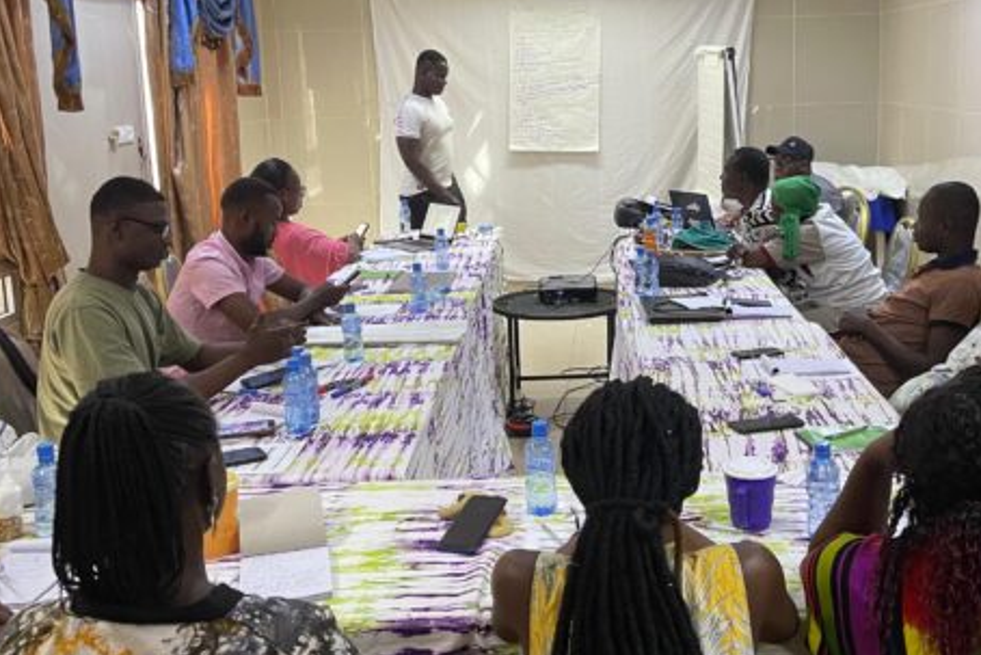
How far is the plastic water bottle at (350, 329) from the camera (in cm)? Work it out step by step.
Opposite edges: (349, 303), (353, 362)
Real size across the line of sight ≈ 17.8 cm
Size in pixels = sqrt((353 - 349)^2 + (362 - 303)^2) = 59 px
Focal length ≈ 1070 px
Depth = focal length * real size / size in pixels = 1070 * 17.8 / 59 = 322.8 cm
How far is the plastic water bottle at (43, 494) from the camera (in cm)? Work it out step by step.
Opposite edges: (45, 440), (40, 536)
Real size across the line of sight ≈ 18.0 cm
Size in pixels = sqrt((45 - 40)^2 + (536 - 440)^2) = 96 px
Depth = focal length * real size / size in pixels = 1070 * 18.0 / 96 = 200.6 cm
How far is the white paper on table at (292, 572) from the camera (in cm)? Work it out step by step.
Opposite edges: (238, 583), (332, 570)
Real size across the line of sight ≈ 14.9 cm
Size in pixels = sqrt((332 - 238)^2 + (583 - 570)^2) = 95 px
Depth = focal length * real size / size in pixels = 1070 * 14.9 / 95 = 167.8 cm
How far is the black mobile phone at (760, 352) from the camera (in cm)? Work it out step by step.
Opposite edges: (730, 355), (783, 350)
Real size across the line of sight ≈ 15.2 cm
Size in pixels = sqrt((783 - 730)^2 + (355 - 350)^2) = 53 px
Depth = focal length * real size / size in pixels = 1070 * 15.2 / 53 = 306.9 cm
